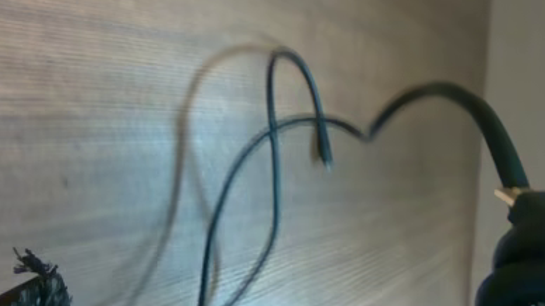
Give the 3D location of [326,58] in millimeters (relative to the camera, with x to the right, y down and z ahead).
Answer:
(55, -97, 460)

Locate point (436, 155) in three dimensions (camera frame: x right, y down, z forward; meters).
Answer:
(0.255, 0.003, 0.699)

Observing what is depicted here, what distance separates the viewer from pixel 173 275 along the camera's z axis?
1.128ft

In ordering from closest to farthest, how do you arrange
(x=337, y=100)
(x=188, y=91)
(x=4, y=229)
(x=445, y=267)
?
1. (x=4, y=229)
2. (x=188, y=91)
3. (x=337, y=100)
4. (x=445, y=267)

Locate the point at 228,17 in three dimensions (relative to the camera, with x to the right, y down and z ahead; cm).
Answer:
(-3.5, -10.7, 35.8)

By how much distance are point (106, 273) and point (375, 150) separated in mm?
355

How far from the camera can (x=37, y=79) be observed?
0.258 meters

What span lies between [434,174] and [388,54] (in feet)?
0.804

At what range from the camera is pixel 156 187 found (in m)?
0.325

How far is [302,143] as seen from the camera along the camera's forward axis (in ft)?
1.458

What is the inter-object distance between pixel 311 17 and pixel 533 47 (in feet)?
1.909

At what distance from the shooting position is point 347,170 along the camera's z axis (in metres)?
0.512

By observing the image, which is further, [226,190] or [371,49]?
[371,49]

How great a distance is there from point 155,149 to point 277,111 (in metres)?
0.131

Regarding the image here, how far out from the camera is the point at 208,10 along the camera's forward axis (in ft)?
1.121

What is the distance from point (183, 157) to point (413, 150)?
402mm

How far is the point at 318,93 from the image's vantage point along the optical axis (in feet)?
1.496

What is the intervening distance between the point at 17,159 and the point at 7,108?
0.028 metres

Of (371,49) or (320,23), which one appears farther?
(371,49)

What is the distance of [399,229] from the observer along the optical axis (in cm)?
62.8

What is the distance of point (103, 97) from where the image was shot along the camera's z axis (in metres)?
0.288

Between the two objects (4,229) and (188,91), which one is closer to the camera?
(4,229)

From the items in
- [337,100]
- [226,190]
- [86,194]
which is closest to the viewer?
[86,194]
